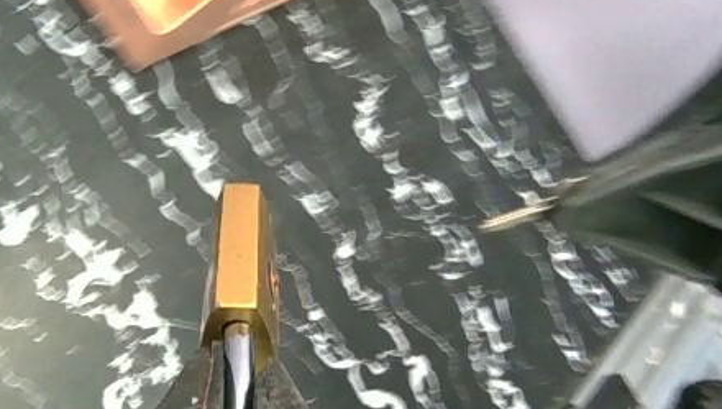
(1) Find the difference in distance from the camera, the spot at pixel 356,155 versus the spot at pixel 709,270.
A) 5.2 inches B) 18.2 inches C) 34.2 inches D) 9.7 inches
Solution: D)
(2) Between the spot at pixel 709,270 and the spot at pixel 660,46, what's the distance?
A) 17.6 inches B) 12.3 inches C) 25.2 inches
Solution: A)
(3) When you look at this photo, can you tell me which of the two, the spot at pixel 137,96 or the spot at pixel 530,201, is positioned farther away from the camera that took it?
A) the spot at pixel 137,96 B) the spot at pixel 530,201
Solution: B)
